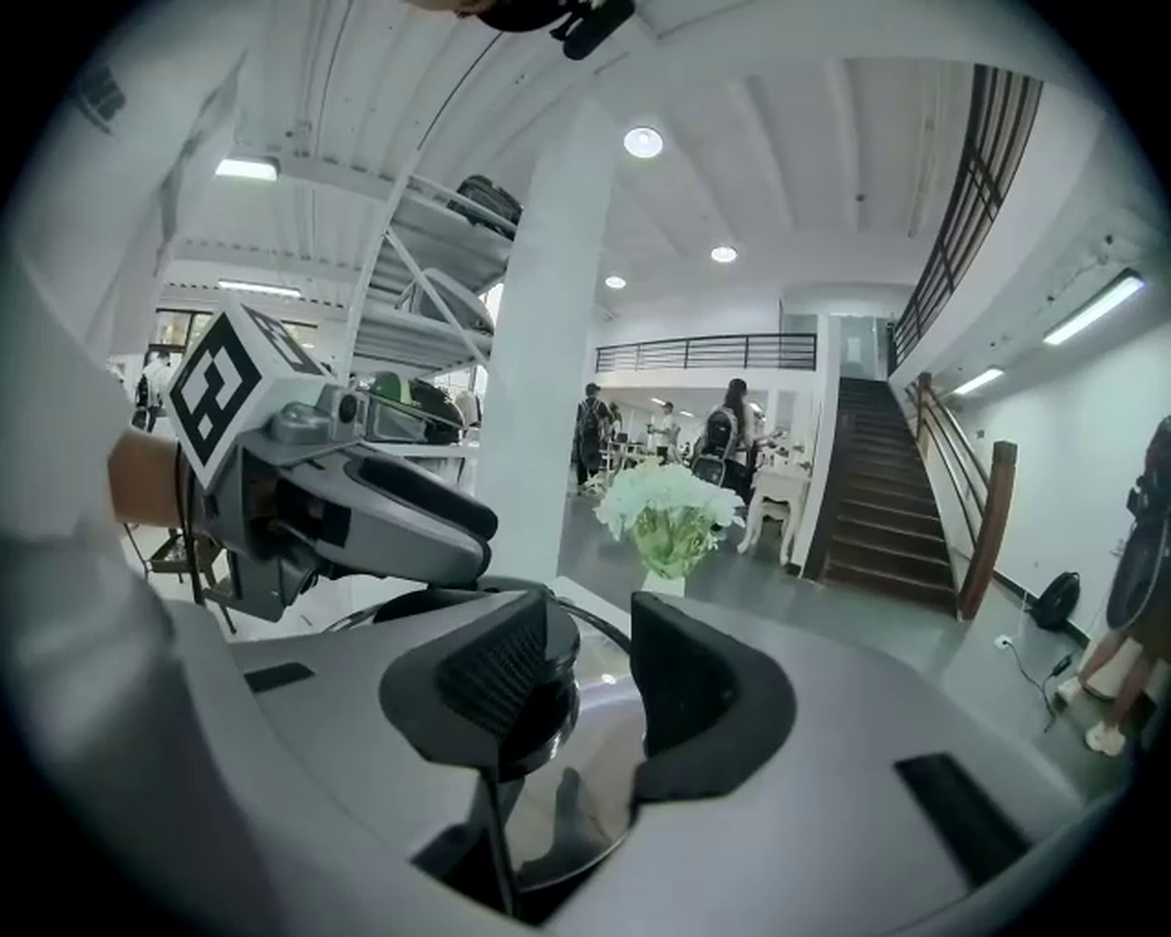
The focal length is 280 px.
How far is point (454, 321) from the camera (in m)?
0.821
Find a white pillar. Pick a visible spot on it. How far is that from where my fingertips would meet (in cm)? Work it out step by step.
Where the fingertips would meet: at (571, 588), depth ≈ 10.7 cm
White pillar: at (551, 284), depth ≈ 82.2 cm
Ahead = object depth - fingertip depth = 82.2 - 10.7 = 71.5 cm
Right of the fingertips ≈ -11.6 cm
Down from the fingertips ≈ -62.6 cm
Straight-line distance = √(ahead² + right² + down²) = √(71.5² + (-11.6)² + (-62.6)²) = 95.7 cm
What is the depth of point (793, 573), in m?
1.824
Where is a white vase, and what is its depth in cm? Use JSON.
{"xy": [668, 586], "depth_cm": 33.3}
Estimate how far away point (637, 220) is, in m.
5.095
